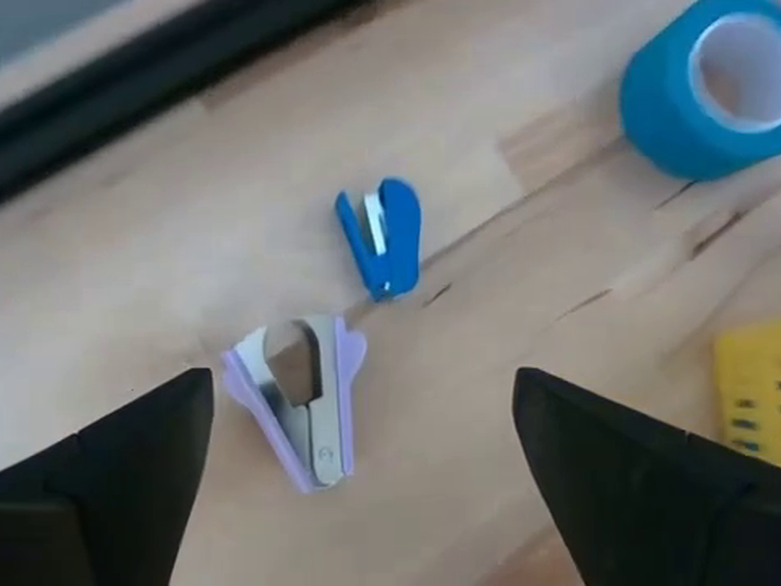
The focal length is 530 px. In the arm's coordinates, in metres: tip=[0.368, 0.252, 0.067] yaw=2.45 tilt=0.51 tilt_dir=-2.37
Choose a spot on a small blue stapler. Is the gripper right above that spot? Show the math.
Small blue stapler: at (381, 236)
Going straight down, the gripper lands at: (339, 388)
Gap right in the image: about 0.015 m
Gap up in the image: about 0.050 m
Image right, in the arm's axes = (cos(yaw), sin(yaw)) = (cos(2.45), sin(2.45)) = (-0.770, 0.638)
Image up, in the arm's axes = (-sin(yaw), cos(yaw)) = (-0.638, -0.770)
Move = gap right * image right + gap up * image up = 0.015 * (-0.770, 0.638) + 0.050 * (-0.638, -0.770) = (-0.043, -0.029) m
Goal = tip + move = (0.368, 0.252) + (-0.043, -0.029) = (0.325, 0.223) m
Distance to move = sqrt((-0.043)^2 + (-0.029)^2) = 0.052 m
Lined up (within 0.02 m)? 0.052 >= 0.02, so no
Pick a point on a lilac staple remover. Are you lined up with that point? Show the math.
Lilac staple remover: at (303, 397)
Going straight down, the gripper lands at: (339, 388)
Gap right in the image: about -0.012 m
Gap up in the image: about -0.003 m
Image right, in the arm's axes = (cos(yaw), sin(yaw)) = (cos(2.45), sin(2.45)) = (-0.770, 0.638)
Image up, in the arm's axes = (-sin(yaw), cos(yaw)) = (-0.638, -0.770)
Move = gap right * image right + gap up * image up = -0.012 * (-0.770, 0.638) + (-0.003) * (-0.638, -0.770) = (0.011, -0.005) m
Goal = tip + move = (0.368, 0.252) + (0.011, -0.005) = (0.379, 0.247) m
Distance to move = sqrt(0.011^2 + (-0.005)^2) = 0.012 m
Lined up (within 0.02 m)? 0.012 < 0.02, so yes
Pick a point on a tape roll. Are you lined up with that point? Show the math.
Tape roll: at (731, 82)
Going straight down, the gripper lands at: (339, 388)
Gap right in the image: about 0.152 m
Gap up in the image: about 0.113 m
Image right, in the arm's axes = (cos(yaw), sin(yaw)) = (cos(2.45), sin(2.45)) = (-0.770, 0.638)
Image up, in the arm's axes = (-sin(yaw), cos(yaw)) = (-0.638, -0.770)
Move = gap right * image right + gap up * image up = 0.152 * (-0.770, 0.638) + 0.113 * (-0.638, -0.770) = (-0.189, 0.010) m
Goal = tip + move = (0.368, 0.252) + (-0.189, 0.010) = (0.179, 0.262) m
Distance to move = sqrt((-0.189)^2 + 0.010^2) = 0.189 m
Lined up (within 0.02 m)? 0.189 >= 0.02, so no
